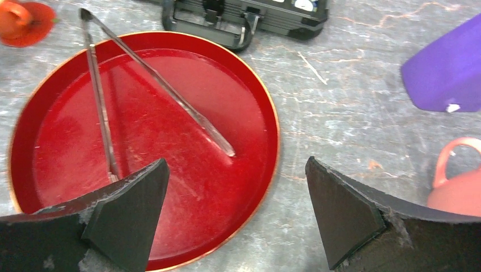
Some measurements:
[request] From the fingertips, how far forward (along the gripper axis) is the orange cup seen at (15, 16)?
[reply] 0.236m
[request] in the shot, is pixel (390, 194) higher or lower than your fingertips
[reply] Lower
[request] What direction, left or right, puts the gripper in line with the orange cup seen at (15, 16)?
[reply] Left
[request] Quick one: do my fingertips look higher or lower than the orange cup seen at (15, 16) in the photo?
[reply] Lower
